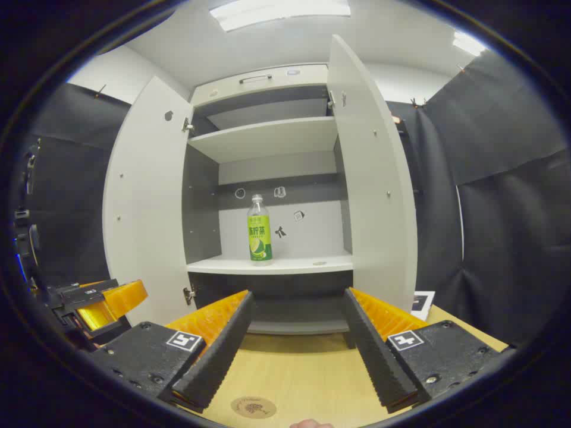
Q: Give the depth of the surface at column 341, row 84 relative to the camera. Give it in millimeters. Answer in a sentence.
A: Relative to the camera, the surface at column 341, row 84 sits at a depth of 308 millimeters.
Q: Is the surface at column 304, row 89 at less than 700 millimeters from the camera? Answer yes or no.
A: Yes
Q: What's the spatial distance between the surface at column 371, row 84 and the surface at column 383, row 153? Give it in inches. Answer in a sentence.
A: The estimated distance from the surface at column 383, row 153 to the surface at column 371, row 84 is 4.9 inches.
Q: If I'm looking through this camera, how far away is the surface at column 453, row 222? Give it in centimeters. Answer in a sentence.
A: The z-distance from the camera to the surface at column 453, row 222 is 76.0 centimeters.
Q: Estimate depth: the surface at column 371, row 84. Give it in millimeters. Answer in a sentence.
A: Looking through the camera, the surface at column 371, row 84 is about 189 millimeters away.
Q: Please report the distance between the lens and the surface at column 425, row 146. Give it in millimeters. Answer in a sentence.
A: Relative to the camera, the surface at column 425, row 146 sits at a depth of 829 millimeters.
